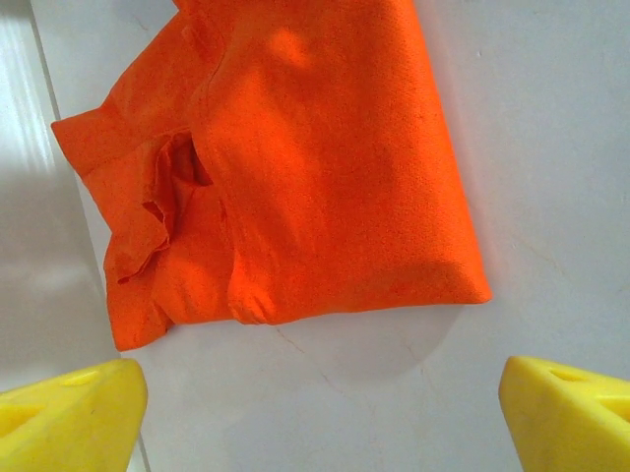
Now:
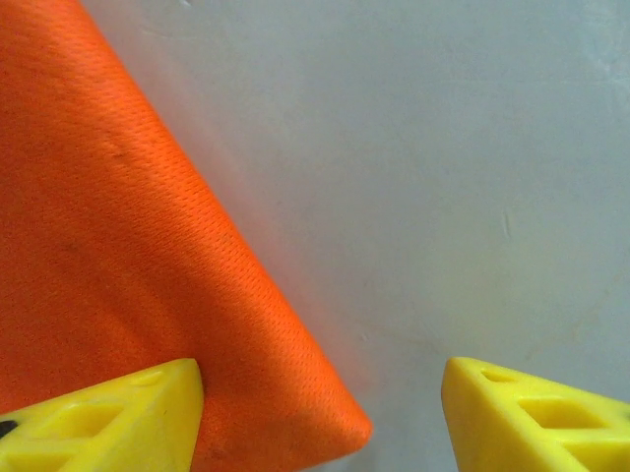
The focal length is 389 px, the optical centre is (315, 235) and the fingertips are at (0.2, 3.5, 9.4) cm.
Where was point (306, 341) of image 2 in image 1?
[465, 229]
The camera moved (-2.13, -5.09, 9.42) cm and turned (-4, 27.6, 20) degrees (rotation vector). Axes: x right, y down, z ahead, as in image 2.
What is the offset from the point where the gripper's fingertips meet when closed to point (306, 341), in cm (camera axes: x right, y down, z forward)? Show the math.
Match in image 1: (465, 229)
Lens distortion: small
Without the rotation = (465, 229) rotated by (4, -27.6, -20) degrees = (259, 186)
Parallax in y = 186 - 341 = -155 px
Pixels from centre = 186 - 235 = -49 px
Depth = (focal length × move down - pixels from centre × move ahead) / parallax = (389 × (-5.09) - (-49) × 9.42) / (-155) = (-1980.01 - (-461.58)) / (-155) = -1518.43 / (-155) = 9.8 cm
Right of the camera = (x - centre x) × depth / focal length = (306 - 315) × 9.8 / 389 = -0.2 cm
Down from the camera = (y - centre y) × depth / focal length = (341 - 235) × 9.8 / 389 = 2.7 cm
From the fingertips = (right, down, depth) - fingertips = (-0.2, 2.7, 9.8) - (0.2, 3.5, 9.4) = (-0.4, -0.8, 0.4) cm
Would the fingertips close on that exact spot? maybe
